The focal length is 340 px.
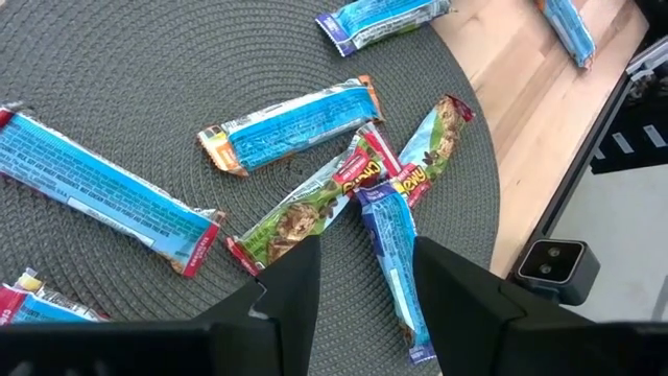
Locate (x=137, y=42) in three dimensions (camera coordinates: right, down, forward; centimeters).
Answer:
(-12.6, -9.3, 21.0)

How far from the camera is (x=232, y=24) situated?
0.236 meters

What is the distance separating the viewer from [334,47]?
0.265 m

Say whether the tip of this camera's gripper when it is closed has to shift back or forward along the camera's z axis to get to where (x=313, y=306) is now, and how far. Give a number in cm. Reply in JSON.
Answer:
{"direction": "back", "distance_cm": 1.8}

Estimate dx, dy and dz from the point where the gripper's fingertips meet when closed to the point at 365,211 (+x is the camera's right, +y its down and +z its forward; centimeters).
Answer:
(0.9, -0.5, 12.1)

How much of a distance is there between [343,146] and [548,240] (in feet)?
0.663

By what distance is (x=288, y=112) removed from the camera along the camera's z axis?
0.225m

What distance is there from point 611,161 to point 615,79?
10.41 inches

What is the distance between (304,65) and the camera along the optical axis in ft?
0.829

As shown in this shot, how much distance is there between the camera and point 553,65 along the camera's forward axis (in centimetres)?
37.0

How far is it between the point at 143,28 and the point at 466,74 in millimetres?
265

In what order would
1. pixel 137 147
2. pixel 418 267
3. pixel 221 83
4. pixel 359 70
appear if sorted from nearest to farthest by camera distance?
1. pixel 418 267
2. pixel 137 147
3. pixel 221 83
4. pixel 359 70

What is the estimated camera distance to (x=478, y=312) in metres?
0.066

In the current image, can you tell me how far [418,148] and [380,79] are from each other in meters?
0.067

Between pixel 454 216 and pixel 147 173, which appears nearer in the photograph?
pixel 147 173

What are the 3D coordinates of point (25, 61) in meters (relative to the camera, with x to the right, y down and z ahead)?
(-0.174, -0.072, 0.187)

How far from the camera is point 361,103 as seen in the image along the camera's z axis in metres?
0.250

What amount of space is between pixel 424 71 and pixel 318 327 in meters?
0.229

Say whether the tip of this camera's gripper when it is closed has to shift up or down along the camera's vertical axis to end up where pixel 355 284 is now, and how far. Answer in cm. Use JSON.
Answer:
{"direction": "down", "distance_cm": 4.8}

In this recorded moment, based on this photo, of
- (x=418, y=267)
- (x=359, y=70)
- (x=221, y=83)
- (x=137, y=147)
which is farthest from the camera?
(x=359, y=70)

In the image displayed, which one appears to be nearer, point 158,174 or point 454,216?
point 158,174

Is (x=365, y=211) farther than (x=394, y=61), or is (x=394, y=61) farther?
(x=394, y=61)

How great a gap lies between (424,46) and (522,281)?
0.222 m

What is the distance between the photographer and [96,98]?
19.8cm

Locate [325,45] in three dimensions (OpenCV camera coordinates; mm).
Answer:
(-9, -113, 262)

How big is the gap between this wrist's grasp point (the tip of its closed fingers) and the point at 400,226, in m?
0.127

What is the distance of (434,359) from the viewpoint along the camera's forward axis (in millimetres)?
260
